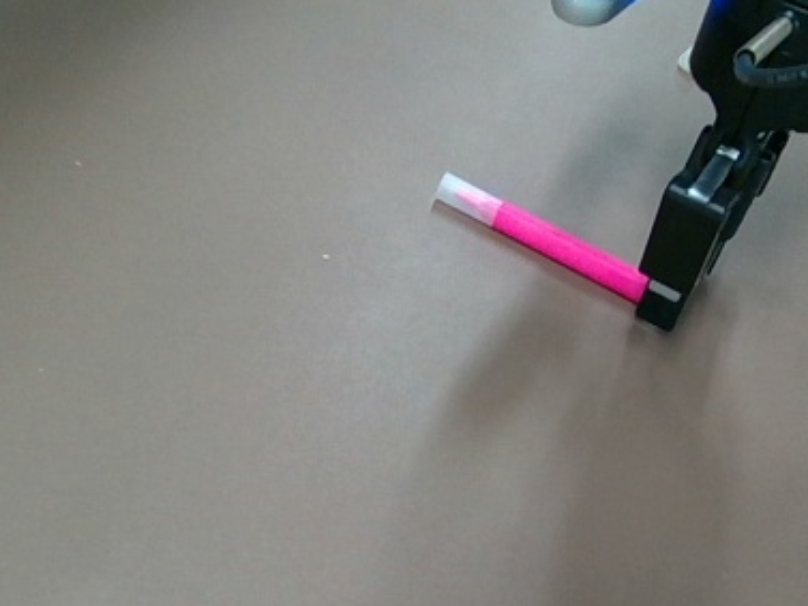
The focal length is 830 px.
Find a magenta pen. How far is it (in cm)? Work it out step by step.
Pixel: (554, 251)
Edges: (440, 184), (645, 291)
Size in pixels = √((645 - 440)² + (291 - 184)²) = 231 px
Actual size ≈ 12.6 cm
Distance = focal length · actual size / size in pixels = 830 · 12.6 / 231 = 45.3 cm
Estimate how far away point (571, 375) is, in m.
0.414
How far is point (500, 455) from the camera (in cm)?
37.9
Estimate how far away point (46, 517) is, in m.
0.316
